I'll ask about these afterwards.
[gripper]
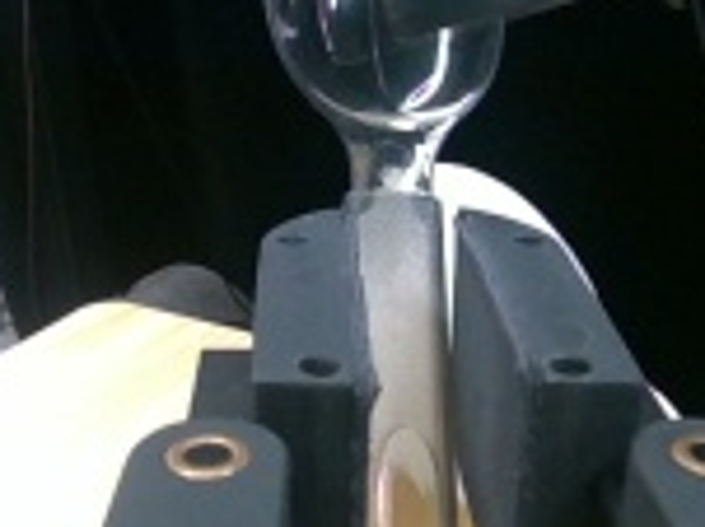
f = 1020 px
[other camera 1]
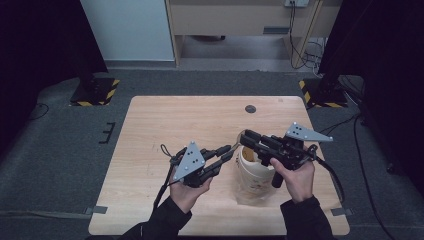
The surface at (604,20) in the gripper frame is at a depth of 1127 mm.
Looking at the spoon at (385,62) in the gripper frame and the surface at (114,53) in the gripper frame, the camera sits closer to the spoon at (385,62) in the gripper frame.
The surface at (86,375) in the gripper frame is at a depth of 612 mm.
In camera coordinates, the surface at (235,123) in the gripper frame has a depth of 1546 mm.
